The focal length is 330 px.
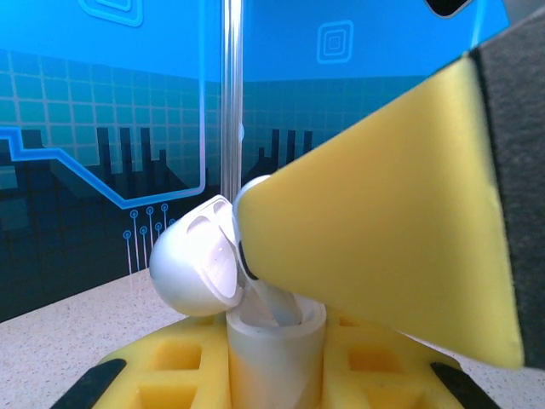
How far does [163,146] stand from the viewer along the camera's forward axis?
700 mm

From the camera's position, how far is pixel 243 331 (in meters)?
0.062

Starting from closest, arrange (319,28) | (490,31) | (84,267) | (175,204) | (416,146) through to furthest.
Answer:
(416,146) < (490,31) < (84,267) < (319,28) < (175,204)

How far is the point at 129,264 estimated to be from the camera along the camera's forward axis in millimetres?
679

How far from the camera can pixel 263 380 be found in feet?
0.203

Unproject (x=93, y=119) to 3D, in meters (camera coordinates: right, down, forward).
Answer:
(-0.315, -0.148, 0.577)

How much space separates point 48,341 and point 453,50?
76.6cm

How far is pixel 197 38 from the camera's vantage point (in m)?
0.721

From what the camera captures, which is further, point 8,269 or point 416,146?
point 8,269

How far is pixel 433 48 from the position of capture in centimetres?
55.6

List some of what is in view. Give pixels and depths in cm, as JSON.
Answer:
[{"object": "white charging case", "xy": [189, 266], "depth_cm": 6.0}]

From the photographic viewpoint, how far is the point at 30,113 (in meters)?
0.501

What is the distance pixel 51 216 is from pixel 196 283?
0.602 meters

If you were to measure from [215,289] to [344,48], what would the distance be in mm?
680

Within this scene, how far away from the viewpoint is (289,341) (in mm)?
60

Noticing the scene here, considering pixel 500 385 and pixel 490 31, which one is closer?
pixel 500 385

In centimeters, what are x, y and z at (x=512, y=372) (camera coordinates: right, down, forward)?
(32.1, 22.6, 43.9)

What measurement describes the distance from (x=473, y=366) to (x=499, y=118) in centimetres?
53.5
